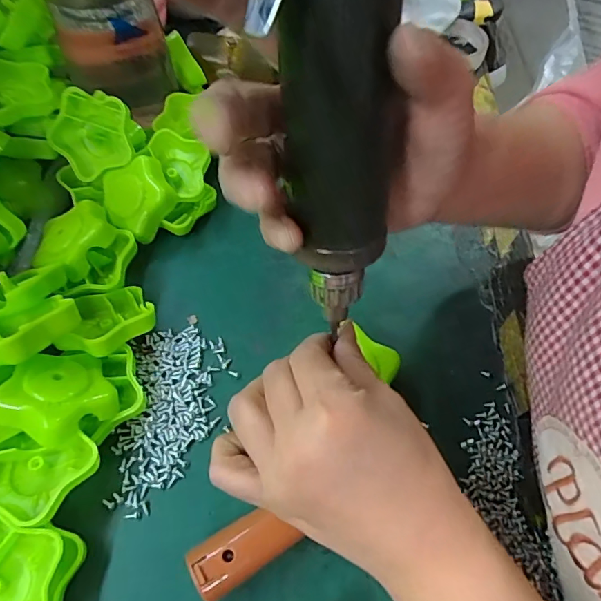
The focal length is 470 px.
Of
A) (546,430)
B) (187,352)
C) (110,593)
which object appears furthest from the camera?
(187,352)

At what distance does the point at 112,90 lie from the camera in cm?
50.0

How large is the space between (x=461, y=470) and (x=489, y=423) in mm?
39

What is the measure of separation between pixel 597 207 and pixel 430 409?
168 mm

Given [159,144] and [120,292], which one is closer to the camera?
[120,292]

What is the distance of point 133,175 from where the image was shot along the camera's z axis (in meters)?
0.367

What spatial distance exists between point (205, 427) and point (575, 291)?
0.757 feet

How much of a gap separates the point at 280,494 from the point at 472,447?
0.170 metres

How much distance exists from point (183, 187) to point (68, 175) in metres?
0.097

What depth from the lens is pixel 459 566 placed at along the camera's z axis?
18.1 centimetres

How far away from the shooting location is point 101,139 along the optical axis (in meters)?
0.375

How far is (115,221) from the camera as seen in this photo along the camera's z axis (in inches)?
14.53

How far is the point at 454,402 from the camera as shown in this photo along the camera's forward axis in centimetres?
32.6

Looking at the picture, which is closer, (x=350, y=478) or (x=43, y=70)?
(x=350, y=478)

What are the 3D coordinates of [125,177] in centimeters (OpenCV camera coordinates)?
(-13.8, -9.7, 36.9)

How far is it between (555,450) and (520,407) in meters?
0.114

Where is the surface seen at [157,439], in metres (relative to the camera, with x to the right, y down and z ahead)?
(-0.094, 0.091, 0.306)

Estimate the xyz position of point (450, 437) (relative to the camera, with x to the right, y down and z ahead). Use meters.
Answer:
(0.100, 0.092, 0.313)

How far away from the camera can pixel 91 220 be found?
0.351 m

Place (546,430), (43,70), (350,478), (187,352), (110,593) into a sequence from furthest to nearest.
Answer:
(43,70)
(187,352)
(110,593)
(546,430)
(350,478)

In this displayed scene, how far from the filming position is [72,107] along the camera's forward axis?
0.365 metres

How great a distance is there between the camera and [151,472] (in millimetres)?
296
